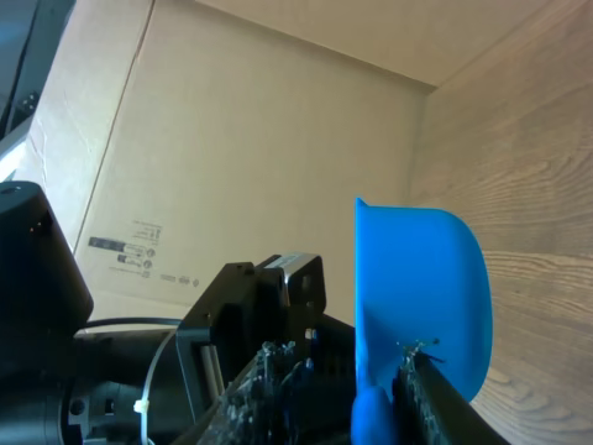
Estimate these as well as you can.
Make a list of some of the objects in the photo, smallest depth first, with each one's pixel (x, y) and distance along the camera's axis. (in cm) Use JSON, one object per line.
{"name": "blue bowl", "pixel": [421, 275], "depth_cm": 12.8}
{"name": "cardboard box", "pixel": [171, 142], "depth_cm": 77.1}

